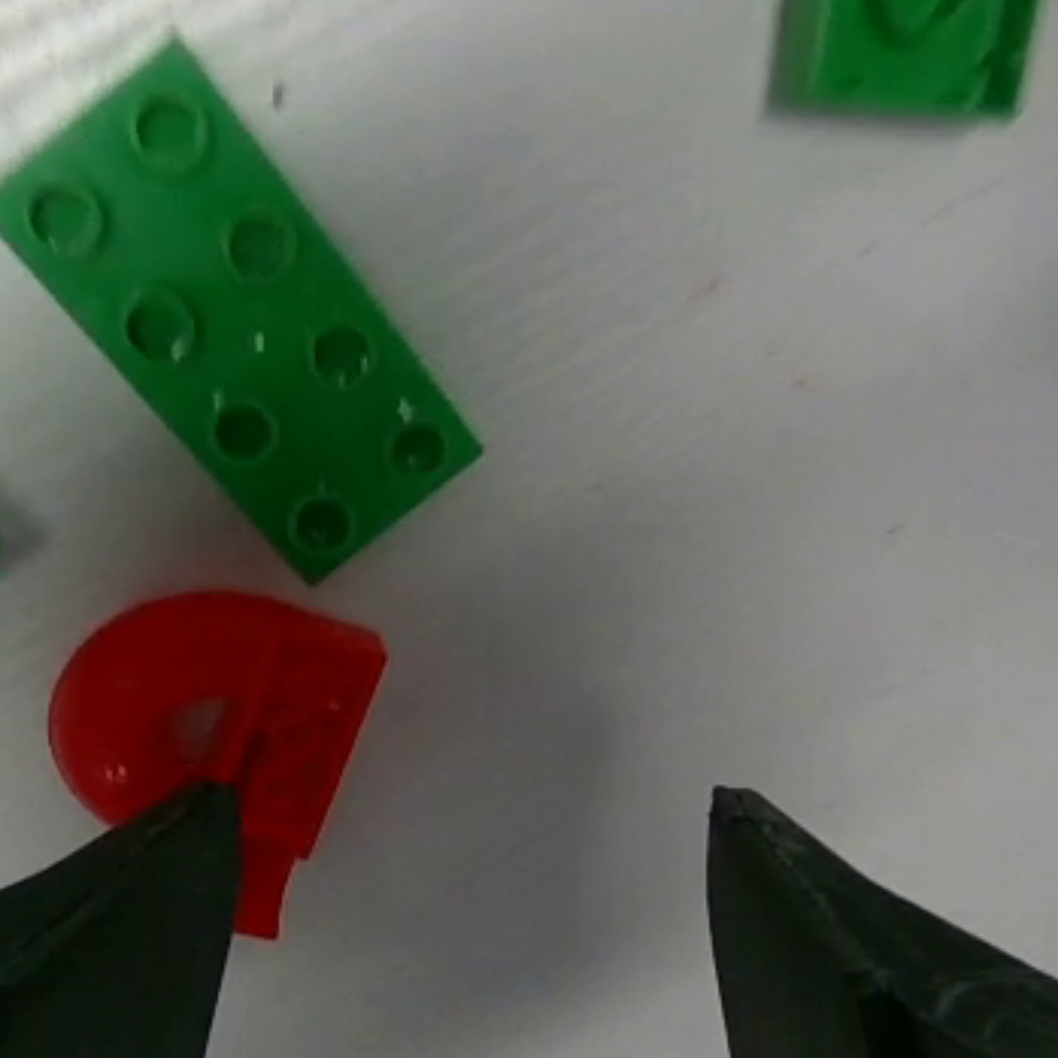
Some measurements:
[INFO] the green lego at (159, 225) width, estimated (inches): 1.2
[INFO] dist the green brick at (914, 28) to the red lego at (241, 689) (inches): 5.0
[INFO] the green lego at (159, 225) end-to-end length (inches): 2.4
